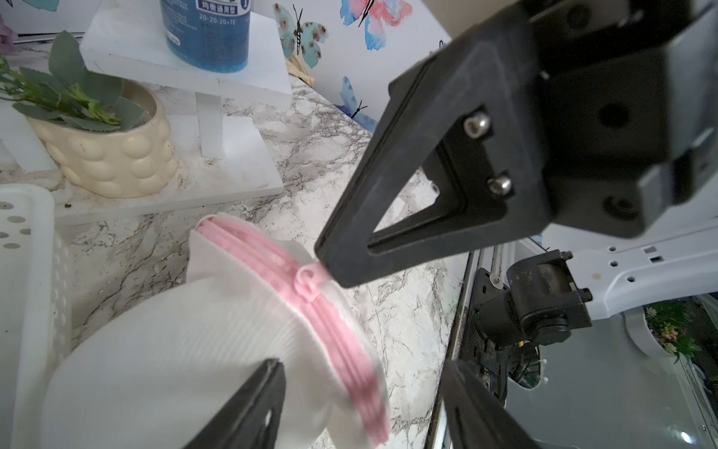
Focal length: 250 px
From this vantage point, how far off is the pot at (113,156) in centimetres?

approximately 23.2 cm

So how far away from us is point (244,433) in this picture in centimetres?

approximately 6.4 cm

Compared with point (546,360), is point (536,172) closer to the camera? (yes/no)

yes

